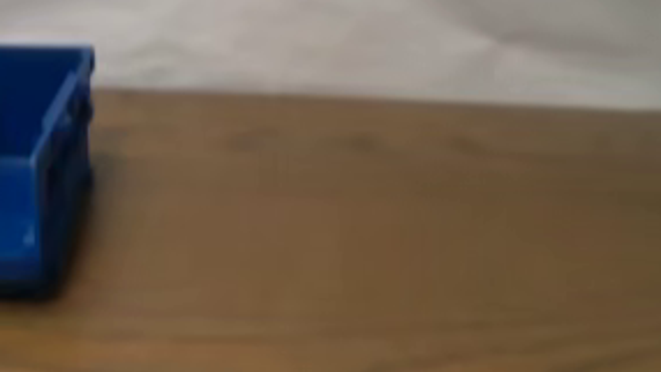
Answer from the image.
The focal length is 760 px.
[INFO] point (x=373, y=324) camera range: 38 centimeters
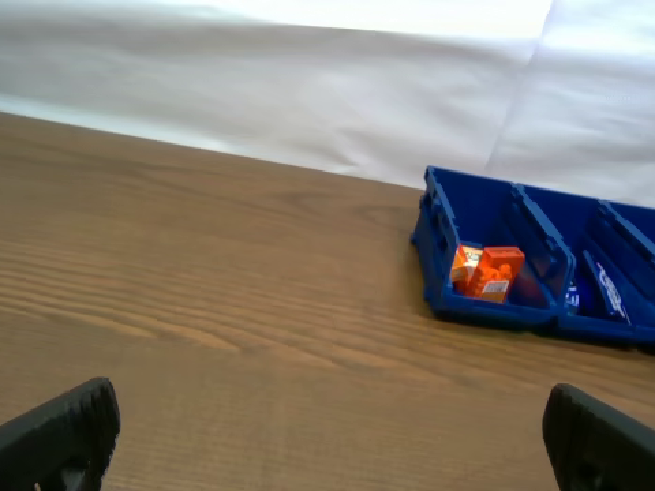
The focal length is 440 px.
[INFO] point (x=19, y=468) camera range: 7 centimeters
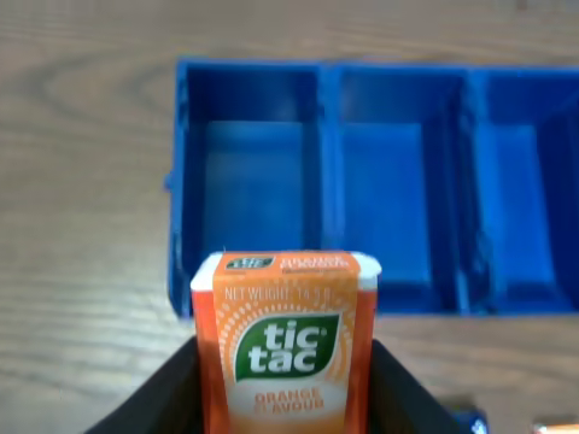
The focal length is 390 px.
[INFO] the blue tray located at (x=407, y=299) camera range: 30 centimeters
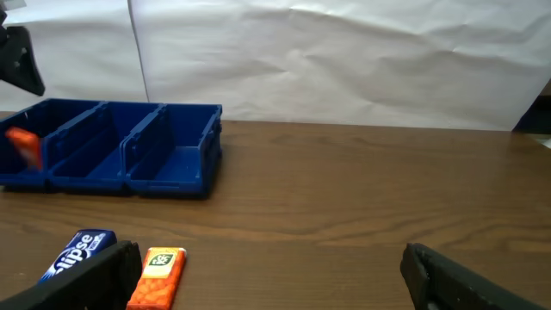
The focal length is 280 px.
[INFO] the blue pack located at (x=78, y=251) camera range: 27 centimeters
